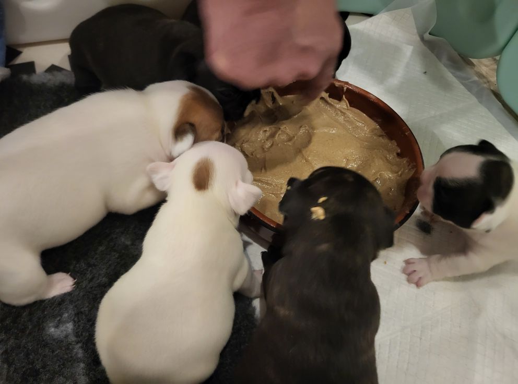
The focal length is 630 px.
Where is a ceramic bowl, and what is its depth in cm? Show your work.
Pixel: (391, 131)
Edge pixels: (253, 231), (402, 120)
Apparent size = sqrt((402 - 253)**2 + (231 - 120)**2) = 186 px
True size ~ 19.2 cm
Distance = focal length * true size / apparent size = 630 * 19.2 / 186 = 65.0 cm
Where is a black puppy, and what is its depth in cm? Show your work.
Pixel: (146, 54)
Edge pixels: (72, 34), (259, 92)
Apparent size = sqrt((259 - 72)**2 + (92 - 34)**2) = 196 px
True size ~ 20.2 cm
Distance = focal length * true size / apparent size = 630 * 20.2 / 196 = 64.9 cm
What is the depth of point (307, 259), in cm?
48.6
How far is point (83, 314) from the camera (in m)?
0.62
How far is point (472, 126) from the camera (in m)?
0.74
